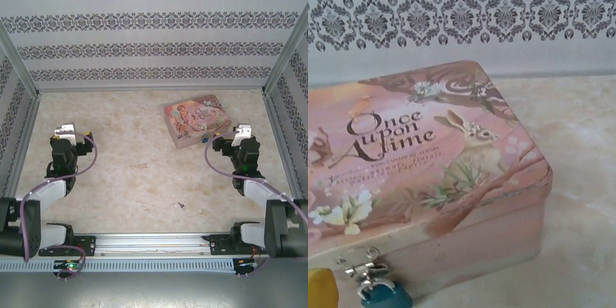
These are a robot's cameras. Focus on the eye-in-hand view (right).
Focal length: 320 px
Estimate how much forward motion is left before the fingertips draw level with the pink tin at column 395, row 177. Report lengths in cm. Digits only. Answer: 11.0
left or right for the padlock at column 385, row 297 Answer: left
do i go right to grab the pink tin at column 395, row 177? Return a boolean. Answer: false
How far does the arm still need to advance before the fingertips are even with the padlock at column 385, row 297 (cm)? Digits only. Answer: 7.2
